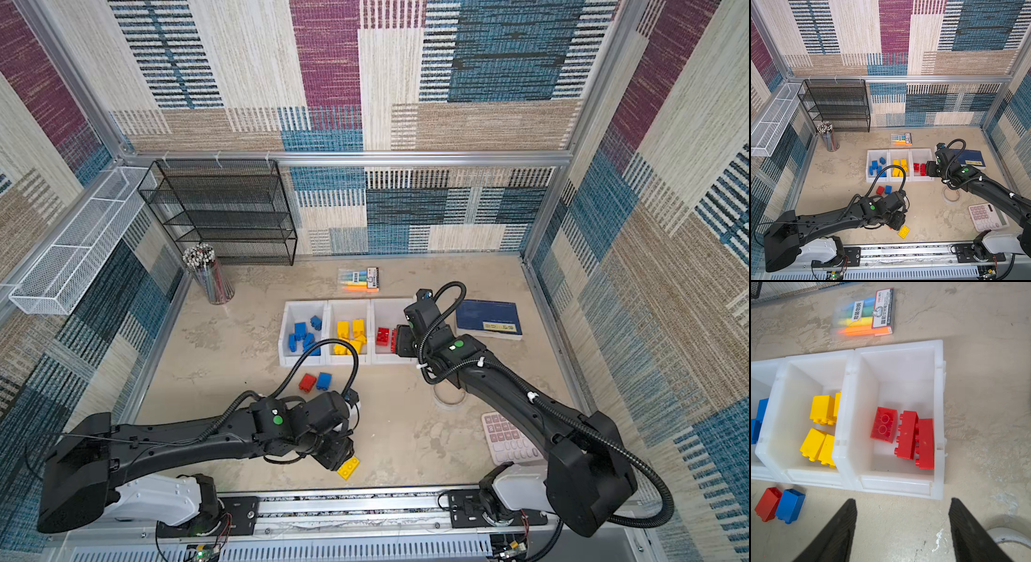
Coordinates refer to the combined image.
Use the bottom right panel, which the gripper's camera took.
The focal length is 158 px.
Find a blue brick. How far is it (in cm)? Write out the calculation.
Pixel: (790, 505)
Opposite edges: (778, 502), (800, 510)
Size in the image = √((800 - 778)² + (510 - 502)²) = 23 px
Actual size ≈ 3.7 cm
Depth = focal length × actual size / size in the image = 158 × 3.7 / 23 = 25.4 cm
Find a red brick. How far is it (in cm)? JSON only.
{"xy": [767, 504], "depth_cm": 26.6}
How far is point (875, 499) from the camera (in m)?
0.24
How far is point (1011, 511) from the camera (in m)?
0.20
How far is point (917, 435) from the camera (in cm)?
22.2
